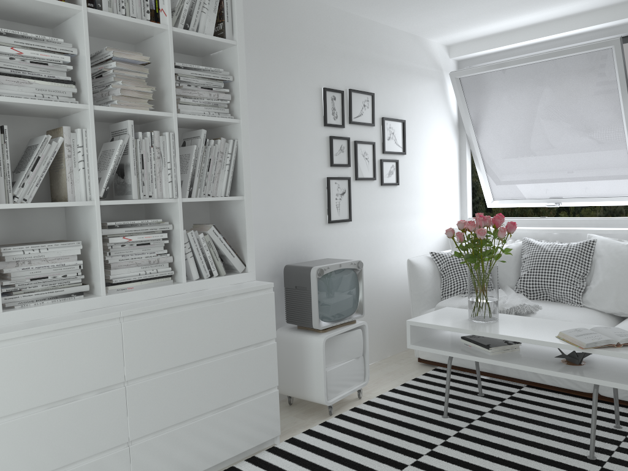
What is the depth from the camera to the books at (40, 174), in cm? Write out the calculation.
Edge pixels: (57, 138), (24, 203)
Real size across the view ≈ 28.1 cm
Size in pixels = √((57 - 24)² + (203 - 138)²) = 73 px
Focal length ≈ 540 px
Depth = focal length × real size / size in pixels = 540 × 28.1 / 73 = 207.9 cm
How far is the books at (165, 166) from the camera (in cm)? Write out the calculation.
Edge pixels: (163, 134), (166, 198)
Real size across the view ≈ 28.6 cm
Size in pixels = √((166 - 163)² + (198 - 134)²) = 64 px
Depth = focal length × real size / size in pixels = 540 × 28.6 / 64 = 241.3 cm
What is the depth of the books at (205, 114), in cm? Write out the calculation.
Edge pixels: (177, 111), (231, 115)
Real size across the view ≈ 26.1 cm
Size in pixels = √((231 - 177)² + (115 - 111)²) = 54 px
Depth = focal length × real size / size in pixels = 540 × 26.1 / 54 = 261.0 cm
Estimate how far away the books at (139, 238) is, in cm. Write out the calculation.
Edge pixels: (102, 240), (167, 236)
Real size across the view ≈ 28.7 cm
Size in pixels = √((167 - 102)² + (240 - 236)²) = 65 px
Depth = focal length × real size / size in pixels = 540 × 28.7 / 65 = 238.4 cm
